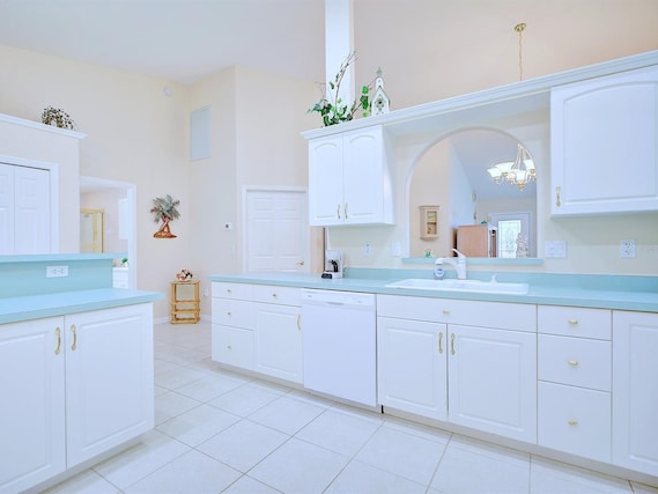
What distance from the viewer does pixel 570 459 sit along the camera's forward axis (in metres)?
1.83

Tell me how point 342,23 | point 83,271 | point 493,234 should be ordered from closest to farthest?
point 83,271 → point 342,23 → point 493,234

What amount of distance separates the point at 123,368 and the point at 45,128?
3518mm

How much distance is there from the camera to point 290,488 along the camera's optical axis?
164 centimetres

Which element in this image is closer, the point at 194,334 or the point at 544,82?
the point at 544,82

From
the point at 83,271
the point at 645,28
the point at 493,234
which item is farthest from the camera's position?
the point at 493,234

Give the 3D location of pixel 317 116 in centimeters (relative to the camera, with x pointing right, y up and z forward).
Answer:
(-19, 200, 511)

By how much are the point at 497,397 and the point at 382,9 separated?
3.67 meters

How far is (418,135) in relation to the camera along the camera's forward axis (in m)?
2.82

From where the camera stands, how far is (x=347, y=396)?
7.88ft

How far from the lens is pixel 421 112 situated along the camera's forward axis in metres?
2.50

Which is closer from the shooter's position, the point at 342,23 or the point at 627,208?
the point at 627,208

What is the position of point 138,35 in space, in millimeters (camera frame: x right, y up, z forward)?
(-2362, 2614, 4016)

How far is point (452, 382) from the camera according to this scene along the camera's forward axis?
2056mm

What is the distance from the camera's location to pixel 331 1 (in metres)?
3.22

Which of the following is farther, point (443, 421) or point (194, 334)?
point (194, 334)

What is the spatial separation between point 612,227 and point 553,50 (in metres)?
3.22

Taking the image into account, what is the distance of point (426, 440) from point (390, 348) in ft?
1.84

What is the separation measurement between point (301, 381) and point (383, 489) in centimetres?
110

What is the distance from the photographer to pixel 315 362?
254cm

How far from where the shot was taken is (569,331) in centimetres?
179

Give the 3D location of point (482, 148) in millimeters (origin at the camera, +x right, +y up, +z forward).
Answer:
(2930, 1881, 6540)

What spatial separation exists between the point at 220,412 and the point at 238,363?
63 cm
